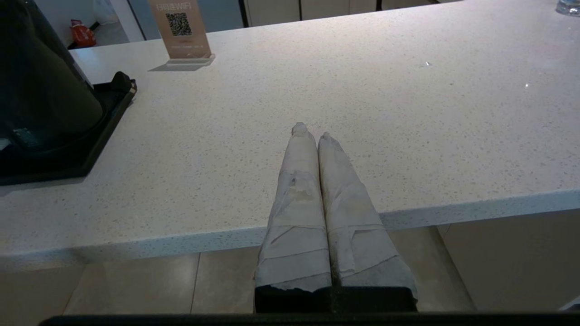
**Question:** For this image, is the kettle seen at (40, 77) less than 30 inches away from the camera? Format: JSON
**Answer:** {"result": true}

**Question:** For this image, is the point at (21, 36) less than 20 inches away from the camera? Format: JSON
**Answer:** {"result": true}

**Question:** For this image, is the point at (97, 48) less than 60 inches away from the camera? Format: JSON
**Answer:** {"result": true}

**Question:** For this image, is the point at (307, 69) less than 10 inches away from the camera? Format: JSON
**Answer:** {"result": false}

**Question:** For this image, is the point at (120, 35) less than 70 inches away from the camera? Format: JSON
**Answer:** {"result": false}

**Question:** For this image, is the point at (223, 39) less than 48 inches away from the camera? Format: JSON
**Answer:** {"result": true}

